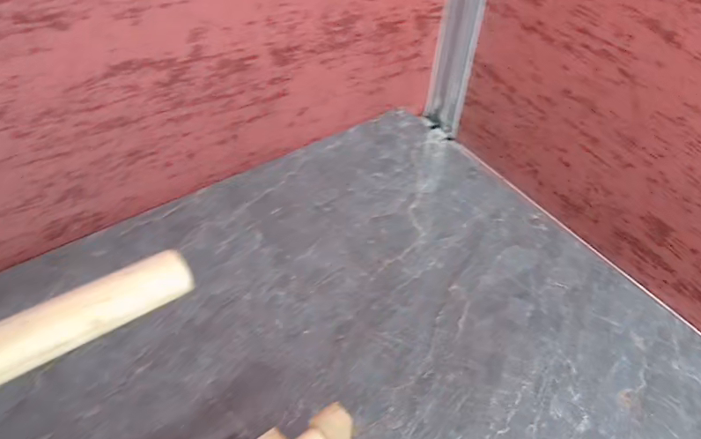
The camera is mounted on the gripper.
[request] Estimate depth: the spot at pixel (199, 131).
[reply] 63.8cm.
[request] What's the depth to the spot at pixel (72, 140)?
[reply] 56.1cm.
[request] What's the depth to the spot at pixel (195, 150)?
[reply] 64.4cm.
[request] Which one is more in the foreground, the spot at pixel (313, 45) or the spot at pixel (225, 364)?
[reply] The spot at pixel (225, 364).
[request] Find the depth of the spot at pixel (223, 269).
[reply] 59.2cm.
[request] For this image, determine the depth of the spot at pixel (173, 150).
[reply] 62.8cm.
[request] How much distance lies between the spot at pixel (173, 150) and the spot at pixel (72, 140), point to point?
[reply] 8.8cm.
